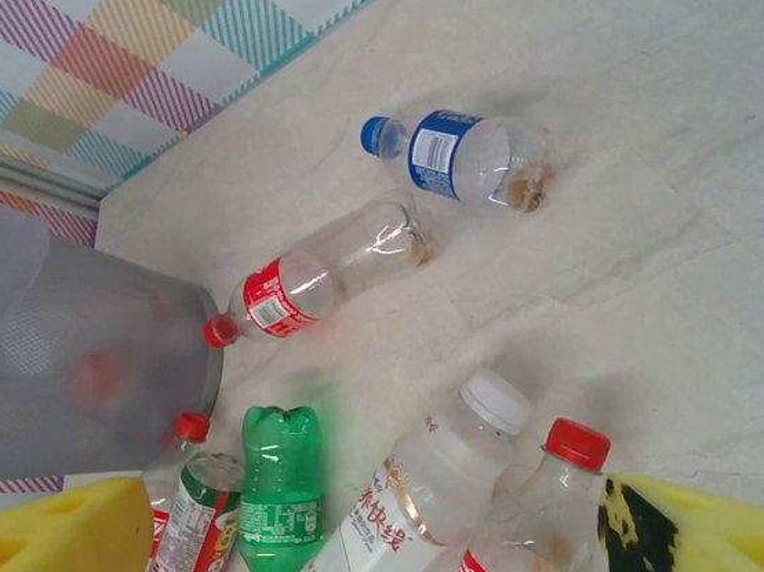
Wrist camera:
> Name the side of the green bottle at pixel (280, 514) where the blue-capped bottle at pixel (473, 160) isn't, left or right.
left
> If this image were a map with north pointing up, which of the blue-capped bottle at pixel (473, 160) or the green bottle at pixel (280, 514) would lie further north?
the blue-capped bottle
> If a card slides sideways across the lens and the blue-capped bottle at pixel (473, 160) is still visible after the green bottle at pixel (280, 514) is hidden, which side did the card come from, right or left?
left
